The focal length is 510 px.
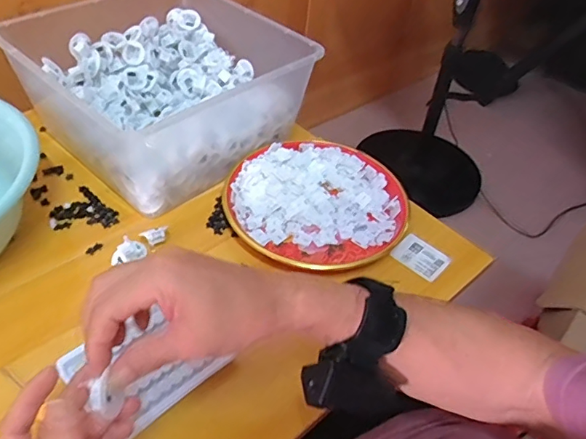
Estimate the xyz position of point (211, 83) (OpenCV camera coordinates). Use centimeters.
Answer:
(-11.2, -18.8, 69.8)

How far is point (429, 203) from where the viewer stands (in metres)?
1.513

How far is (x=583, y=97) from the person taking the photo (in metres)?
1.491

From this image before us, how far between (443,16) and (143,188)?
112.3 centimetres

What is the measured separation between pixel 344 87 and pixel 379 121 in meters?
0.215

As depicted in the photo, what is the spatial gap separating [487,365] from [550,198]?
1.182 meters

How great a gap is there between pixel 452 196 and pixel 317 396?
124.2 cm

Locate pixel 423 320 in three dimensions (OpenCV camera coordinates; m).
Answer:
(0.098, 0.076, 0.379)

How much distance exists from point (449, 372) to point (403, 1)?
4.013ft

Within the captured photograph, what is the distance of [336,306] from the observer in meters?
0.353

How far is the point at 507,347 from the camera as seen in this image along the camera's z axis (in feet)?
1.256

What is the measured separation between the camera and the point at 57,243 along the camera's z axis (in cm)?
55.7

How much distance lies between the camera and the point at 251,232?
0.581 meters

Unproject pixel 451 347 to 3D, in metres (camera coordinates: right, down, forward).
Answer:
(0.119, 0.096, 0.380)

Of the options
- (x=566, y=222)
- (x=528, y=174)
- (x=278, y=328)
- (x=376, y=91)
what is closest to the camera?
(x=278, y=328)

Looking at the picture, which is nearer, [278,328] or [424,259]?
[278,328]

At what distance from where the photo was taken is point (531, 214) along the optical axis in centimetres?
143.6

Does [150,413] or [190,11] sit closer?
[150,413]

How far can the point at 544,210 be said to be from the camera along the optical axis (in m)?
1.419

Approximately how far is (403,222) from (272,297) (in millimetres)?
316

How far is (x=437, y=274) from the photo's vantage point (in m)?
0.560

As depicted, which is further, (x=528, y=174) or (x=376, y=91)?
(x=376, y=91)

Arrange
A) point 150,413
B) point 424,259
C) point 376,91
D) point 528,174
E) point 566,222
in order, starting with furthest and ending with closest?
point 376,91
point 528,174
point 566,222
point 424,259
point 150,413
